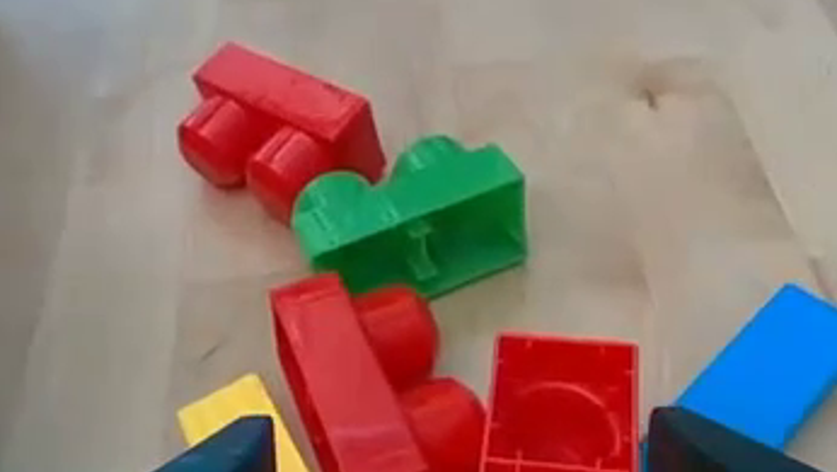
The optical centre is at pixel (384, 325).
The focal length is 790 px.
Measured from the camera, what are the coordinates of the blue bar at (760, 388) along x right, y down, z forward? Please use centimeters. (9.1, 1.5, 18.8)
